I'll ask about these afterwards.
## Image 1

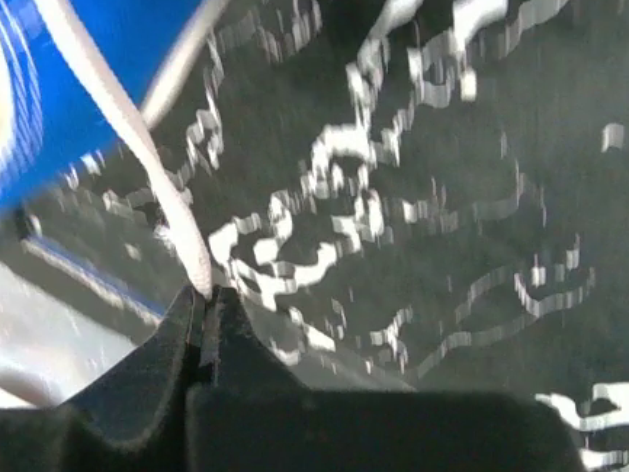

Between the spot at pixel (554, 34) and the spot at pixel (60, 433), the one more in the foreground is the spot at pixel (60, 433).
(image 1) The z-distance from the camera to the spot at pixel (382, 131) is 180 millimetres.
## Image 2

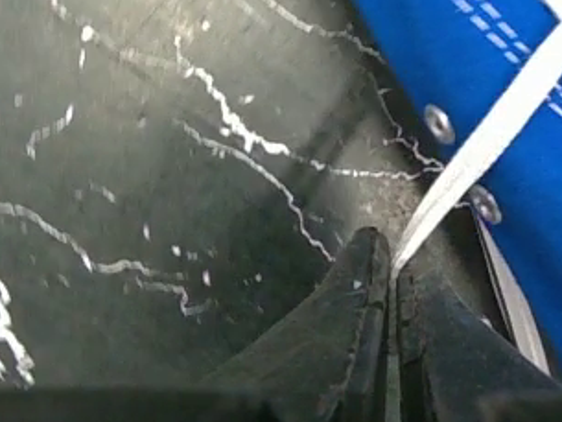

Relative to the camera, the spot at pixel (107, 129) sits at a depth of 179 millimetres.
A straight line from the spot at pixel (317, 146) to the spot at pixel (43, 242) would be 63 millimetres long.
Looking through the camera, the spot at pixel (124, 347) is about 187 millimetres away.
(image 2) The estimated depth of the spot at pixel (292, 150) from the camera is 182 millimetres.
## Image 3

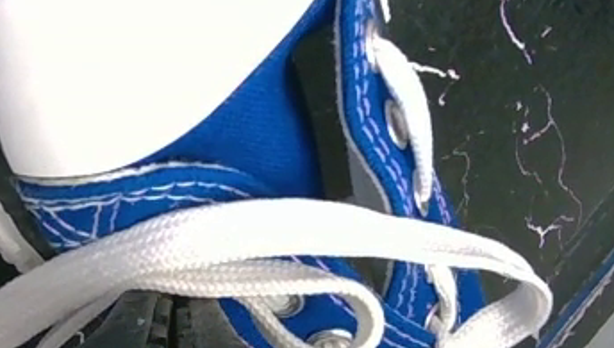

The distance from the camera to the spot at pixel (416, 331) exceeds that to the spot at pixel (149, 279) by 43 millimetres.
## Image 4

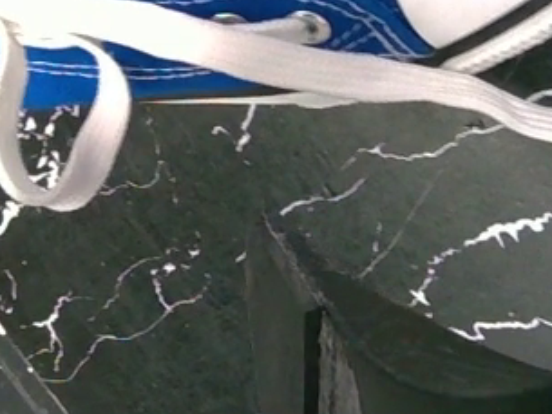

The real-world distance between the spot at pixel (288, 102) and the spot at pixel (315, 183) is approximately 25 millimetres.
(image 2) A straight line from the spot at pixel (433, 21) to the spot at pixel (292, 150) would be 57 millimetres long.
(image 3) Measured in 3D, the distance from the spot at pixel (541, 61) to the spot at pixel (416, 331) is 141 millimetres.
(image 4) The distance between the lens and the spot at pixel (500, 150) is 199 millimetres.
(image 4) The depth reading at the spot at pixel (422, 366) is 78 millimetres.
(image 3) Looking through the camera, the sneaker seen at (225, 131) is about 125 millimetres away.
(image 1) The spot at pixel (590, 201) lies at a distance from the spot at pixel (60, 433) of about 166 millimetres.
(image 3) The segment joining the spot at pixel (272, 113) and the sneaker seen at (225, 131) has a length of 10 millimetres.
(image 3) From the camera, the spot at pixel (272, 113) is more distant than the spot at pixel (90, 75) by 28 millimetres.
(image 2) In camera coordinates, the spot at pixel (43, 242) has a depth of 183 millimetres.
